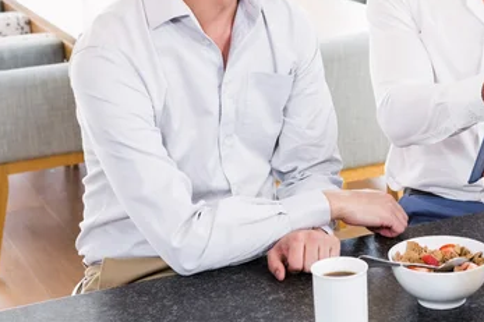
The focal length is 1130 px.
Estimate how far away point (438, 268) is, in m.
1.555
